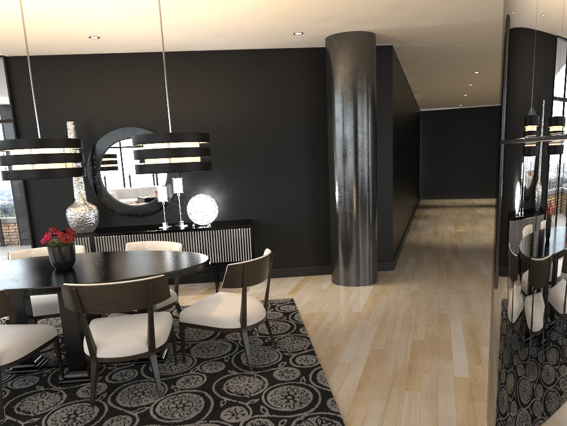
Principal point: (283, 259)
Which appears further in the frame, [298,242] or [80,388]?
[298,242]

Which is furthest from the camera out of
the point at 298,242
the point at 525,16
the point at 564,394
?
the point at 298,242

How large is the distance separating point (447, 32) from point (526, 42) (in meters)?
5.23

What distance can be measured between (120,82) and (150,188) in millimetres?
1227

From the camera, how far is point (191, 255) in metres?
3.83

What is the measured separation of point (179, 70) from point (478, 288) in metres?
4.17

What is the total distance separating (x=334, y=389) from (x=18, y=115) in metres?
4.82

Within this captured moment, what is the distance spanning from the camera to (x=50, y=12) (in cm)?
401

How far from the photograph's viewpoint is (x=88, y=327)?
2984 millimetres

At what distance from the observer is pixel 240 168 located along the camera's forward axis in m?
5.92

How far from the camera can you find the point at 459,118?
1485 centimetres

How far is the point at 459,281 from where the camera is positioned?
564 cm

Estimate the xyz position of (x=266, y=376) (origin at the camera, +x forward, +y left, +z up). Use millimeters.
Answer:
(3351, 116, -801)

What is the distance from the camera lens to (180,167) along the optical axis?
3.27 m

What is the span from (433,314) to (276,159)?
267cm

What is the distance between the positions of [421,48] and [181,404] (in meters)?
5.21

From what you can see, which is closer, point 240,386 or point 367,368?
point 240,386

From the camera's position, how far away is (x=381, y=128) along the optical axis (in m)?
5.97

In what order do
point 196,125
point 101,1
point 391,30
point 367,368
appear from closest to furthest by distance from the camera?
point 367,368, point 101,1, point 391,30, point 196,125

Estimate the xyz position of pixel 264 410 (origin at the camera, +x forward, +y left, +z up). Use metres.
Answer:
(2.90, 0.11, -0.89)

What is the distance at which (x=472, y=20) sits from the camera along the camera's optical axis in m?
4.86

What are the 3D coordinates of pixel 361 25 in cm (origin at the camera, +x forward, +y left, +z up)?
(488, -78, 233)

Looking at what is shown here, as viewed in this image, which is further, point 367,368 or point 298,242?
point 298,242
